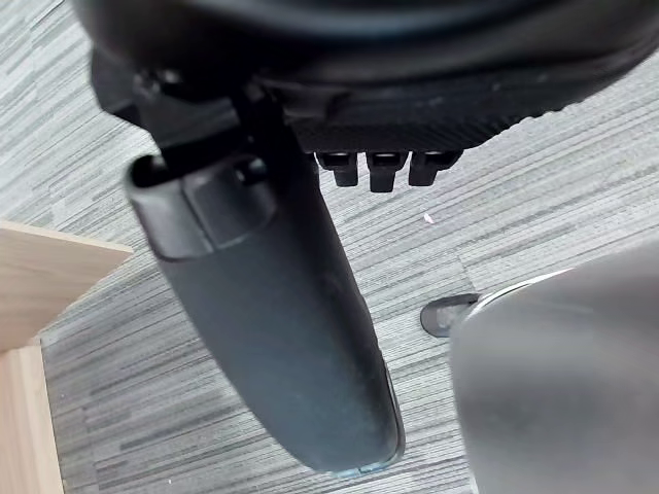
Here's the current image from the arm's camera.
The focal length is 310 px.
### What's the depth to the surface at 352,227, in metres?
Estimated at 0.624m.

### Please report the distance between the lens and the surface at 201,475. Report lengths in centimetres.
Maybe 65.7cm.

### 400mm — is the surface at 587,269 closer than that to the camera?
Yes

